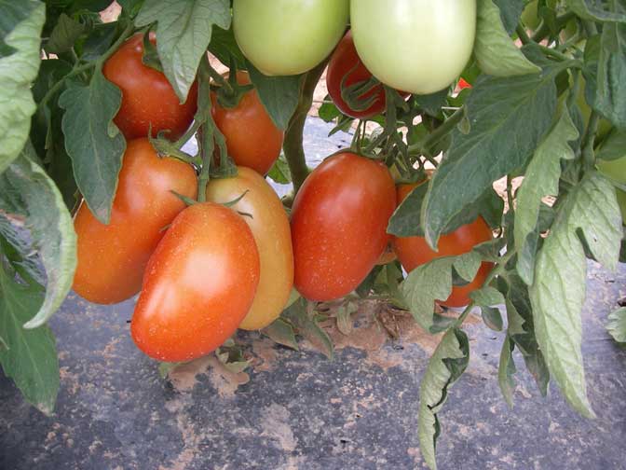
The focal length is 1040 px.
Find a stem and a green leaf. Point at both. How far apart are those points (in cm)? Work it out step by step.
Stem: pixel (299, 129), depth ≈ 65.7 cm
Green leaf: pixel (572, 280), depth ≈ 43.7 cm
Difference in the image plane ≈ 14.5 cm
Depth difference = 65.7 − 43.7 = 22.0 cm
Distance = √(difference in the image plane² + depth difference²) = √(14.5² + 22.0²) = 26.3 cm
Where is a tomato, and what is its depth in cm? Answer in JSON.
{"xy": [129, 225], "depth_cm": 49.1}
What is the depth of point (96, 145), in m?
0.465
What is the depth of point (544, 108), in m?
0.455
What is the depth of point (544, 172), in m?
0.430
